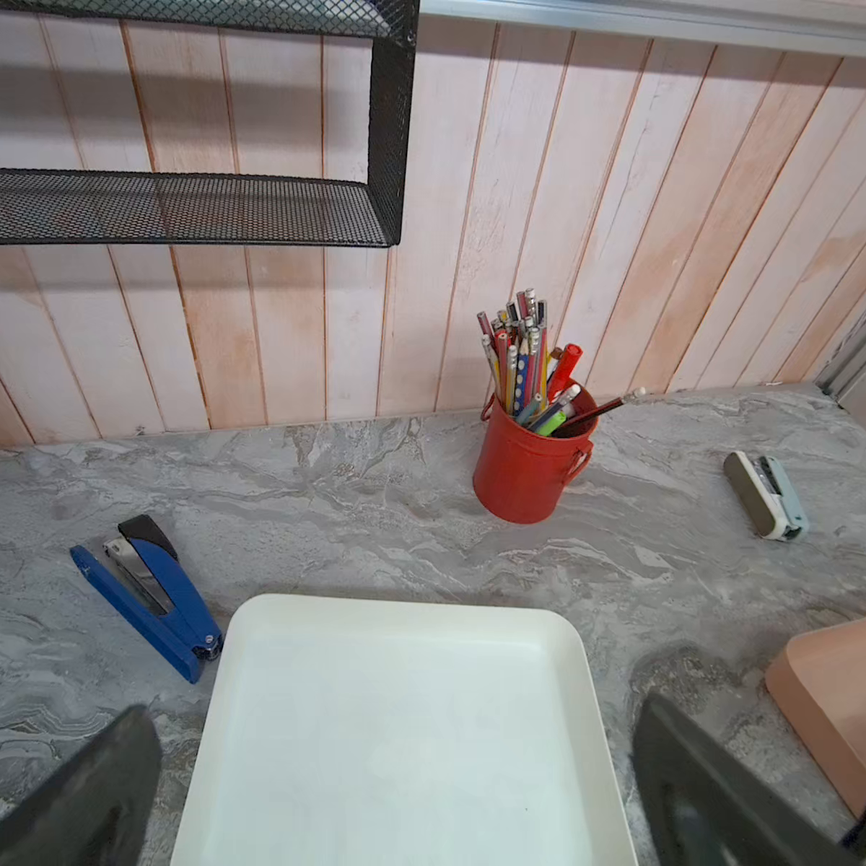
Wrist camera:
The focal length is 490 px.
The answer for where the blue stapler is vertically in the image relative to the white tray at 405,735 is up.
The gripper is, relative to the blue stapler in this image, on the right.
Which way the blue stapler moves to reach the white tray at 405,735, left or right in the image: right.
